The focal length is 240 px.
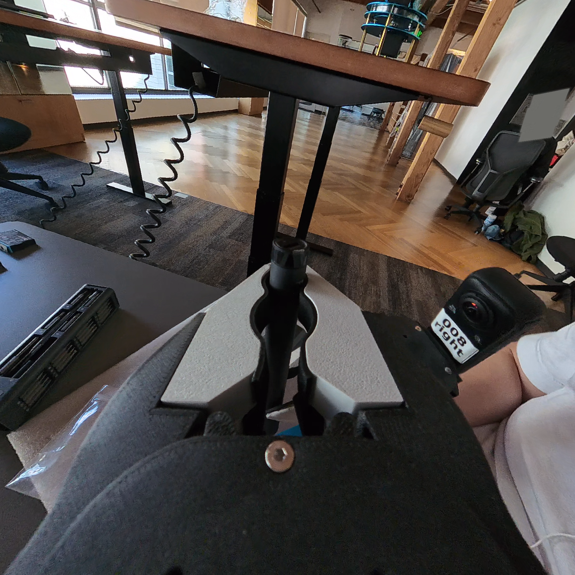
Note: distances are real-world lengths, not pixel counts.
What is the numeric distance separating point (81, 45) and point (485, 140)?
600.5 centimetres

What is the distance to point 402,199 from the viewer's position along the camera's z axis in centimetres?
334.0

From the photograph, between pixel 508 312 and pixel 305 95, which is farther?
pixel 305 95

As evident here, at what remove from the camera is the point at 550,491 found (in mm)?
204

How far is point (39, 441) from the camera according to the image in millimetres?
225

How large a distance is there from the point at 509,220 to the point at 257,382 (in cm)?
390.5

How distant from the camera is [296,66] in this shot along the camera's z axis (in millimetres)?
475

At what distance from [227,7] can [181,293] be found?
64.2 cm

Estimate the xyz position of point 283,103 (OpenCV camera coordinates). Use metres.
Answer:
(-0.009, -0.422, 0.553)

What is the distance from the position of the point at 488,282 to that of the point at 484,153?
4.035 m

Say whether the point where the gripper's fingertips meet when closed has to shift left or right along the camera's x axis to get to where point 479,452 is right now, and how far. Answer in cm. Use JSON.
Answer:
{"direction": "right", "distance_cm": 4.3}

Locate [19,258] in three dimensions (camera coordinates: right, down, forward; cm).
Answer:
(-43.5, -4.8, 39.2)

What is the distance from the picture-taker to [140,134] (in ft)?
10.942

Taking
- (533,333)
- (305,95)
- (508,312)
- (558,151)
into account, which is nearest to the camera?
(508,312)

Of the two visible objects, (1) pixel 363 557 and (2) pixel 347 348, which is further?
(2) pixel 347 348

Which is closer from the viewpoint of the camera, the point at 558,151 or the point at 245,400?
the point at 245,400

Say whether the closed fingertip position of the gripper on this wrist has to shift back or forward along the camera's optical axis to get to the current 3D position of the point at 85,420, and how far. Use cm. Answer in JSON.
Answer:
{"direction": "forward", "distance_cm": 8.6}

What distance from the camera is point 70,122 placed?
2.527m

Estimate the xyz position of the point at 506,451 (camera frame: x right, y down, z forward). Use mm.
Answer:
(226, 169, 249)

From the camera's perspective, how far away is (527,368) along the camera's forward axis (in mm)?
304

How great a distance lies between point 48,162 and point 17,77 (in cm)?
68.8

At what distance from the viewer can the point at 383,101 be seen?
491mm

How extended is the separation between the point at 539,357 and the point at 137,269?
1.953 feet

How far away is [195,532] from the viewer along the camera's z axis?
41 millimetres

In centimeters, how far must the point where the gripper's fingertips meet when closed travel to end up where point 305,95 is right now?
53.8

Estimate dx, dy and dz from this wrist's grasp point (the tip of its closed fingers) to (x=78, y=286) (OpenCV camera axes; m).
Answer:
(-0.321, 0.012, 0.219)

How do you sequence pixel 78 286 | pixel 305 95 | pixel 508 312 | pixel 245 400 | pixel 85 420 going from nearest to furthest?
pixel 245 400 < pixel 508 312 < pixel 85 420 < pixel 78 286 < pixel 305 95
